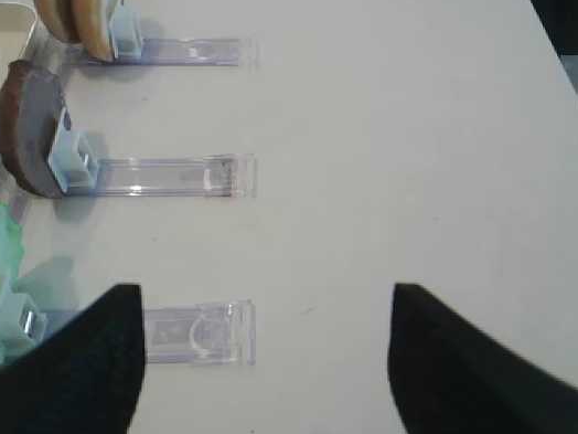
i need the depth for point 302,258
(in centimeters)

37.2

What distance separates point 78,329 from the camera? (in centimeters)

9.4

Point 411,82 from point 78,329, distance? (in centimeters)

43.1

need distance point 113,8 to point 354,236
(in centimeters)

27.4

Please identify which of point 316,263 and point 411,82 is nearest the camera.

point 316,263

Which would the camera see as farther away: point 520,410 or point 113,8?

point 113,8

